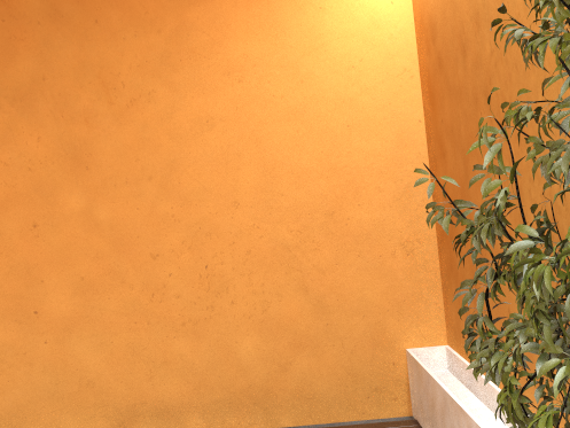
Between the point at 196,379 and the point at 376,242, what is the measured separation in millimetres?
1360

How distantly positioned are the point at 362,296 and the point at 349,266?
0.64 feet

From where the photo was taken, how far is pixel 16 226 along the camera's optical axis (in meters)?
6.08

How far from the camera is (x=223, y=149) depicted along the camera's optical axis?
20.1ft

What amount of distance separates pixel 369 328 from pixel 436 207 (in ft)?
9.46

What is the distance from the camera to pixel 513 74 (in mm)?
4279

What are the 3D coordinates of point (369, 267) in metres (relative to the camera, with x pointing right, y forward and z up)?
(0.50, 6.22, -0.32)

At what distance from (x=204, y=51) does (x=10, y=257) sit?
1721 millimetres

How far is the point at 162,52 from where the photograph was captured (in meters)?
6.07

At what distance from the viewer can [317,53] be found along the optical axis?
6132 mm

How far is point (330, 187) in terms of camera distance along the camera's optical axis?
6.18 meters

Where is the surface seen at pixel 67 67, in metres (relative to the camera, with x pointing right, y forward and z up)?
(-1.32, 6.04, 0.89)

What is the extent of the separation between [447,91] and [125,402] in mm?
2649

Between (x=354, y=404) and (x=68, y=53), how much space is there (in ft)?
8.96

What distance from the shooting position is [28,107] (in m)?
6.04

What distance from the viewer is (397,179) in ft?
20.3

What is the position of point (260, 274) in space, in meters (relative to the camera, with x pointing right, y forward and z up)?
(-0.15, 6.18, -0.36)

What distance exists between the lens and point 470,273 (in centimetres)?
546
